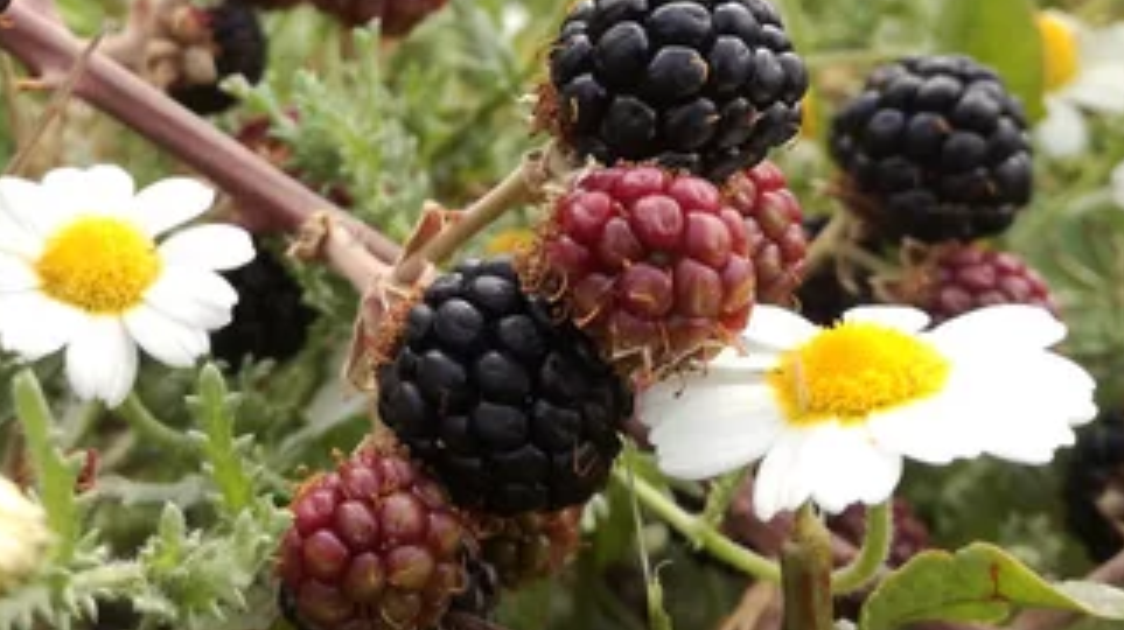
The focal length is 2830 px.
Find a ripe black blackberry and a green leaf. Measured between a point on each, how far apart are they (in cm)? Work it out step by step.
Ripe black blackberry: at (674, 75), depth ≈ 16.2 cm
Green leaf: at (978, 596), depth ≈ 16.2 cm
Offset in the image plane ≈ 3.5 cm
Depth offset = 16.2 - 16.2 = 0.0 cm
Straight-line distance = sqrt(offset in the image plane^2 + depth offset^2) = sqrt(3.5^2 + 0.0^2) = 3.5 cm
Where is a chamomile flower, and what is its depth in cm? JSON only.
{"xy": [870, 400], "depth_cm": 16.2}
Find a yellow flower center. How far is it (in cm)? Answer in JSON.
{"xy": [856, 372], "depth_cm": 16.3}
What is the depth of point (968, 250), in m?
0.199
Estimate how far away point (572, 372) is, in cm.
16.2
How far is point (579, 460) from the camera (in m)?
0.162
